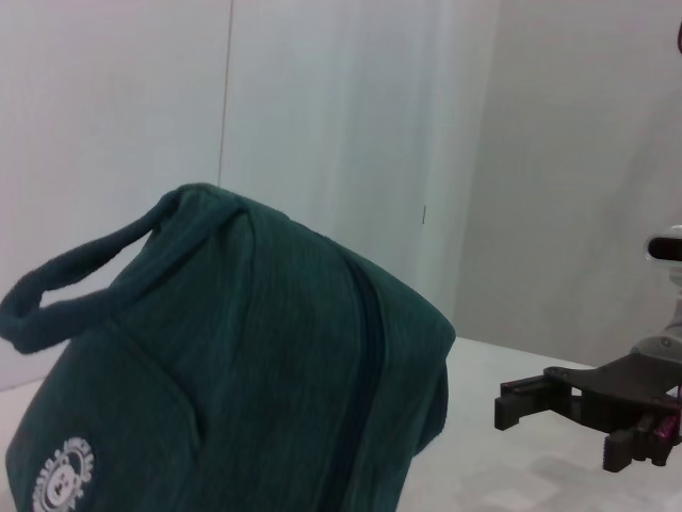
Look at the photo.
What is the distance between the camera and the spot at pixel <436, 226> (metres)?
I'd estimate 1.39m.
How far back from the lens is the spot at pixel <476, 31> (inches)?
The camera is 54in from the spot at pixel <476, 31>.
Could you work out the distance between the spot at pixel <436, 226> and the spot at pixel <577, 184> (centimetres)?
Around 35cm.
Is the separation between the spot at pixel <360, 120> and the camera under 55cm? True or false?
false
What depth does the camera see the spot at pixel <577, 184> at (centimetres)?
The spot at pixel <577, 184> sits about 147cm away.
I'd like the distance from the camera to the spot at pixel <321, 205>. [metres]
It's 0.96m away.
